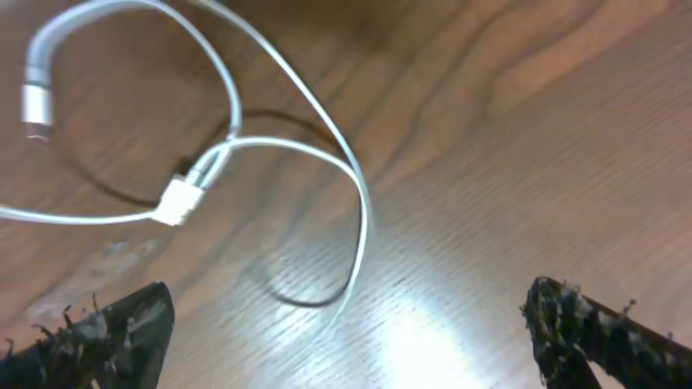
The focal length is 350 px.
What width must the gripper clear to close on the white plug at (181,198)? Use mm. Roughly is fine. The white plug at (181,198) has a width of 15 mm.
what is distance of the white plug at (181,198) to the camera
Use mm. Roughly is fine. The camera's distance to the white plug at (181,198) comes out to 176 mm.
